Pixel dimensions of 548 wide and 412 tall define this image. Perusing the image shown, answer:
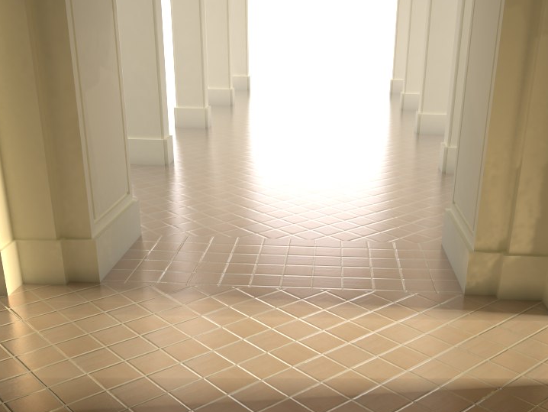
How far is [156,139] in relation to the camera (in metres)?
11.5

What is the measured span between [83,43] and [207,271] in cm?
238

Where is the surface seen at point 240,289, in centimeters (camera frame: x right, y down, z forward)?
(-32, 79, 634)

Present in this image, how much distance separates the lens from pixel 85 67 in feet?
20.8

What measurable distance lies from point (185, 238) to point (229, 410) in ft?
12.2

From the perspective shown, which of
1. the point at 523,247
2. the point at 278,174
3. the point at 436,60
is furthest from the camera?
the point at 436,60

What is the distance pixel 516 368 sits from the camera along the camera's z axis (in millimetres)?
4843

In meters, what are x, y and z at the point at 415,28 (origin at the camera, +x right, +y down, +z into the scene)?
(3.70, -4.57, 18.00)

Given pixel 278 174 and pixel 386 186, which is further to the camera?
pixel 278 174

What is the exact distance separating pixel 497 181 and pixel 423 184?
4.45 meters

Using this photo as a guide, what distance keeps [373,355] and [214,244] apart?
3014mm

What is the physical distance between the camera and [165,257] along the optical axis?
7175 mm

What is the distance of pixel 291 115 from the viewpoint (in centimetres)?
1735

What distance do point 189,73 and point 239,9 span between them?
7.78m

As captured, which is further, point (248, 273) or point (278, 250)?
point (278, 250)

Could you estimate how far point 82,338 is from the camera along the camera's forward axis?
17.6 ft

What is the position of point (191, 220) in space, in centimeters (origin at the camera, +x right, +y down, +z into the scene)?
(-104, 19, 850)

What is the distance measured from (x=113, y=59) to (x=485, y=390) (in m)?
4.90

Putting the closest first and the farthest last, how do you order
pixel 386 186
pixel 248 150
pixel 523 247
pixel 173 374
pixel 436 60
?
pixel 173 374
pixel 523 247
pixel 386 186
pixel 248 150
pixel 436 60

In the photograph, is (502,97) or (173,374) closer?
(173,374)

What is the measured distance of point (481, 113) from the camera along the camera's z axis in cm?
620

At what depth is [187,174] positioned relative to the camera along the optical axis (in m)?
10.9

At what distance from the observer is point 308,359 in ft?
16.4
